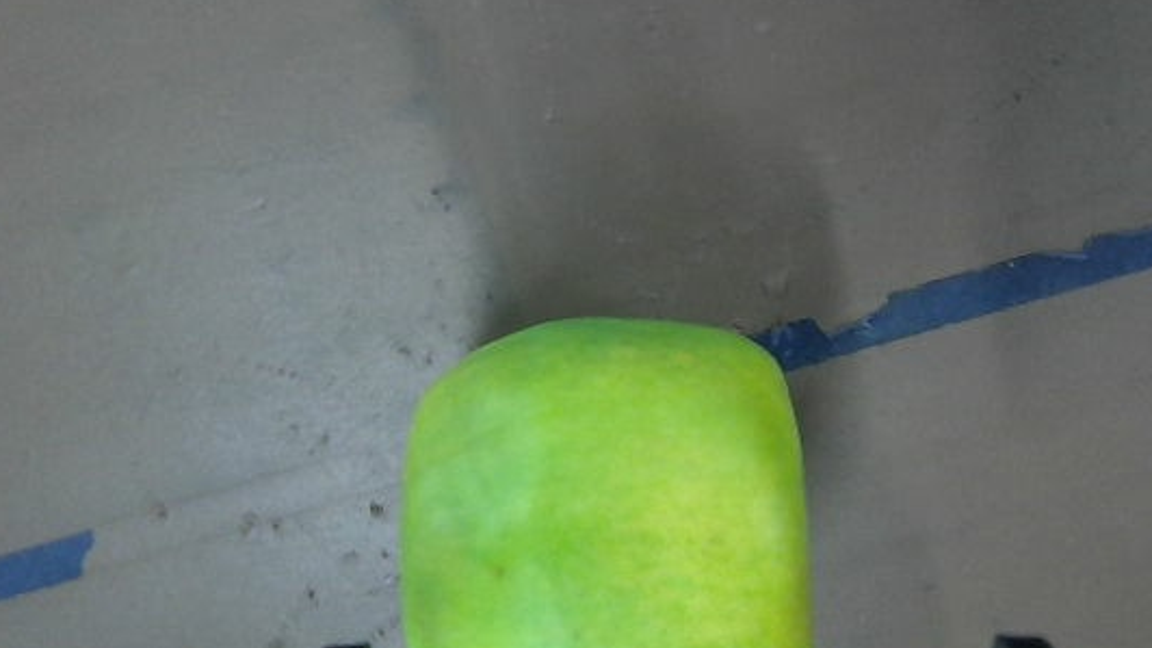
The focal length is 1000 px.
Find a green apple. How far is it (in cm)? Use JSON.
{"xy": [605, 553], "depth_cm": 14.6}
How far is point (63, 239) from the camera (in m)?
0.209
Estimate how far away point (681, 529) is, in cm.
14.7
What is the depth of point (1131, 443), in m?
0.218
